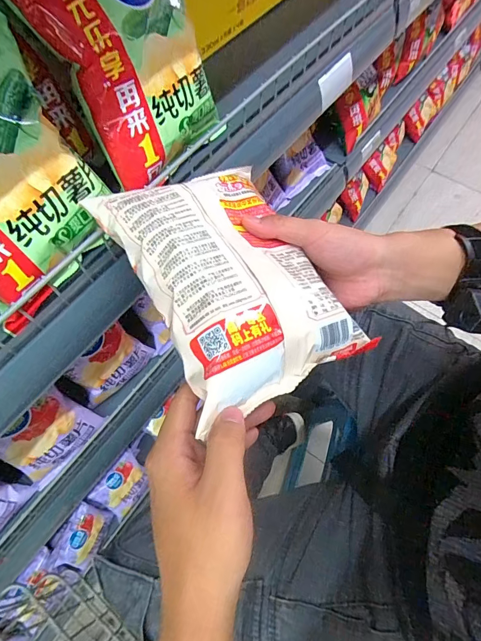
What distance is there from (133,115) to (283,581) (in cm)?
48.4

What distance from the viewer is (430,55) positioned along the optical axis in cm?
89.8

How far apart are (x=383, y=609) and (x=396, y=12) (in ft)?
2.505

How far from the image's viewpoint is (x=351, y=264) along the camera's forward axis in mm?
308

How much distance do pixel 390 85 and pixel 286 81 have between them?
53.6 centimetres

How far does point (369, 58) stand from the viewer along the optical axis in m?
0.546

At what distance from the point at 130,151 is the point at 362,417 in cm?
43.4

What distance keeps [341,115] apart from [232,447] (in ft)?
2.437

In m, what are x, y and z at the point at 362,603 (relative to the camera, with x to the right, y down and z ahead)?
(0.124, 0.288, 0.385)

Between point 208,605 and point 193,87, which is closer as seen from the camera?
point 208,605

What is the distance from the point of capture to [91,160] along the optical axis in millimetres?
379

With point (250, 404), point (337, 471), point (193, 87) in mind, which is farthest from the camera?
point (337, 471)

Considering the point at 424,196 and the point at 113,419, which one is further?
the point at 424,196

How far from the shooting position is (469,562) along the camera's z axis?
258 millimetres

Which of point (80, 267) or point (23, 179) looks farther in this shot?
point (80, 267)

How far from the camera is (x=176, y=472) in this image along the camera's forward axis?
0.221 metres

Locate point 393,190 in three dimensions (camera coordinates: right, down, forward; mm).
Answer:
(501, -426, 1240)

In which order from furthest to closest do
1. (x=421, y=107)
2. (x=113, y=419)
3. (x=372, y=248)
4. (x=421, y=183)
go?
1. (x=421, y=183)
2. (x=421, y=107)
3. (x=113, y=419)
4. (x=372, y=248)

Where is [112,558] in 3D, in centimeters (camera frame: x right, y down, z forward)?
(-16.2, 30.2, 47.9)

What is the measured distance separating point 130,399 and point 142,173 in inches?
14.01

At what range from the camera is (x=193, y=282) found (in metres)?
0.252

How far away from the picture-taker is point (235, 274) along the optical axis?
260 millimetres

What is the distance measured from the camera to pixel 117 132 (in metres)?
0.329
